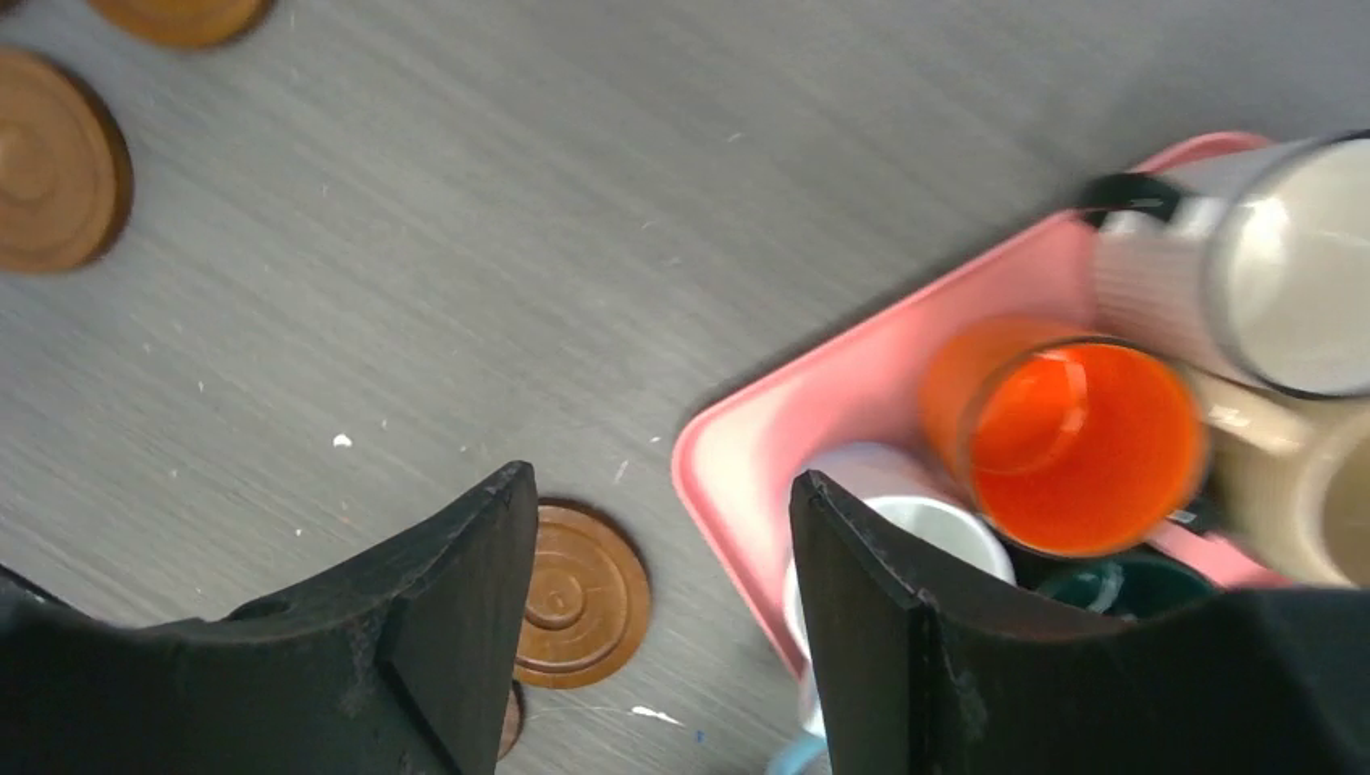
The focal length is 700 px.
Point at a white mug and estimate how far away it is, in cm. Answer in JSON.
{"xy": [1235, 233], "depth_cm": 23.8}
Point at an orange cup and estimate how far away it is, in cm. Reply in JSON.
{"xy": [1068, 436], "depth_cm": 33.6}
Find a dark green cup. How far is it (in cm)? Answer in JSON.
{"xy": [1130, 585], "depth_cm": 32.4}
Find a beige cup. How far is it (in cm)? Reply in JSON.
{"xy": [1291, 444], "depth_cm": 26.0}
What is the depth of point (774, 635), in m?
0.38
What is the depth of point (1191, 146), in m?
0.31
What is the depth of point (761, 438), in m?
0.36
